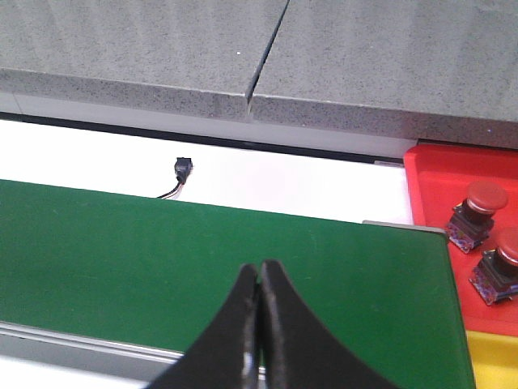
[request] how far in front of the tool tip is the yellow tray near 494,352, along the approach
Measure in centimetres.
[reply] About 17.7cm along the axis.
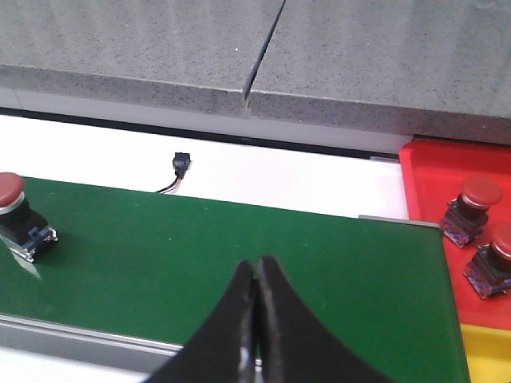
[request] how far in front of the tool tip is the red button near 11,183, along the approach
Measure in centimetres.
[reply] About 19.4cm along the axis.
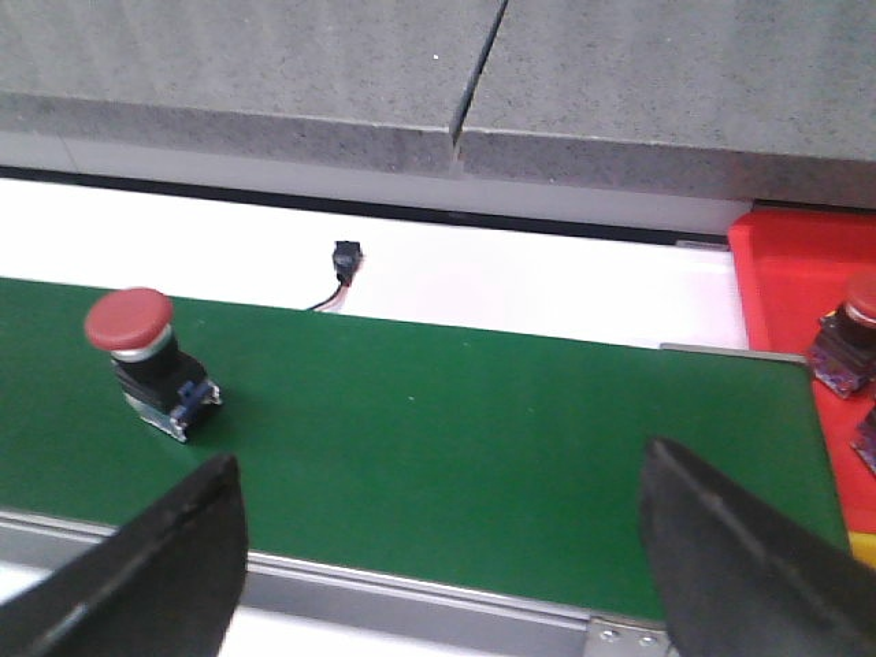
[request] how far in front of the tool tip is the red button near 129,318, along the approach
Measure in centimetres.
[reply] About 17.8cm along the axis.
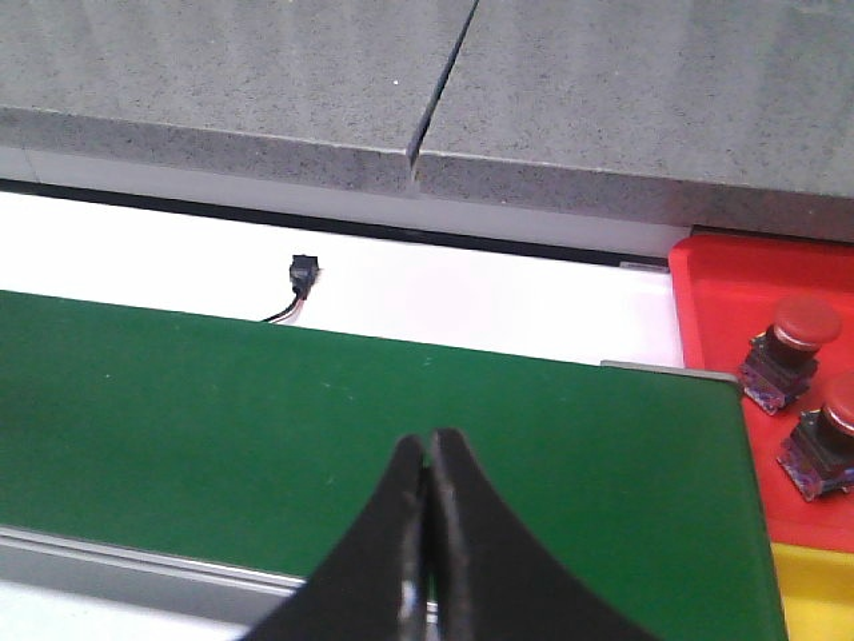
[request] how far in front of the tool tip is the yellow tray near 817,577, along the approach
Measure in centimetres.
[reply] About 17.7cm along the axis.
